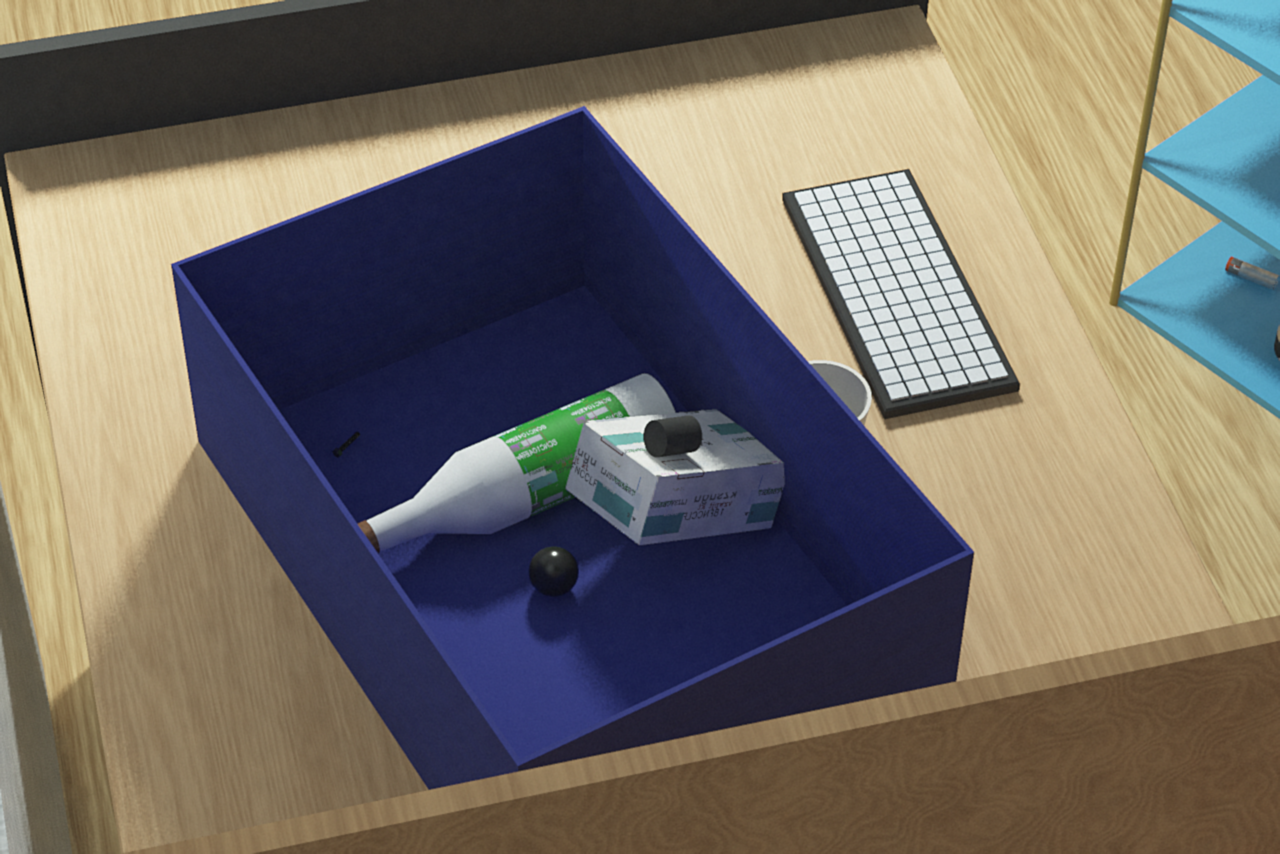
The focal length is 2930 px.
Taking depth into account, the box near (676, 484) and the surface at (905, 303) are 1.3 feet apart.
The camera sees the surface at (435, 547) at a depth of 8.3 feet.
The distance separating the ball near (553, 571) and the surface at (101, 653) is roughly 1.3 feet.
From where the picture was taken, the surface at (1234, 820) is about 6.8 feet away.
